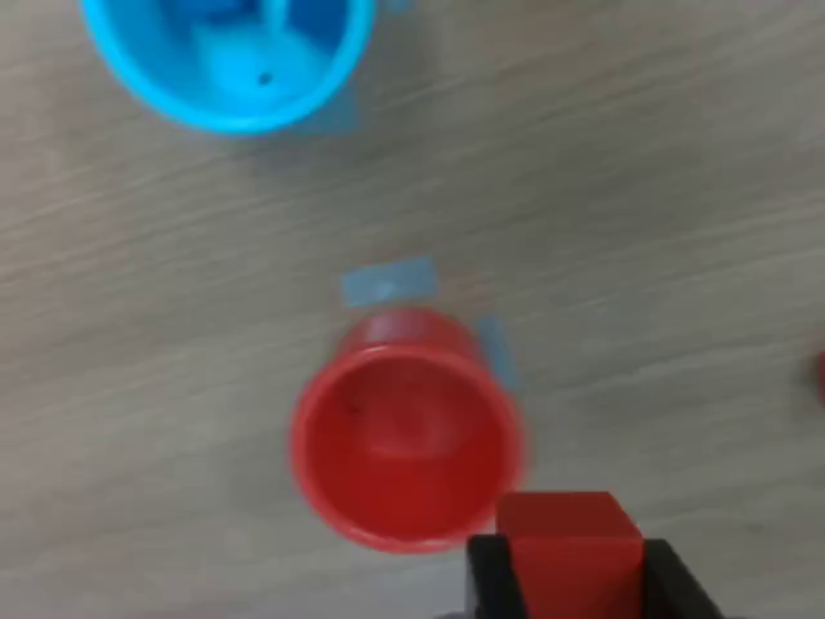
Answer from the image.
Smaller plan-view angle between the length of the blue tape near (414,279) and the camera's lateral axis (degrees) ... 10
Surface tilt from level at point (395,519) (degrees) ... 87
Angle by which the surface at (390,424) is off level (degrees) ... 5
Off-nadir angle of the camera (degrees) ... 18
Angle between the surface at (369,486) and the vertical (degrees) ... 3
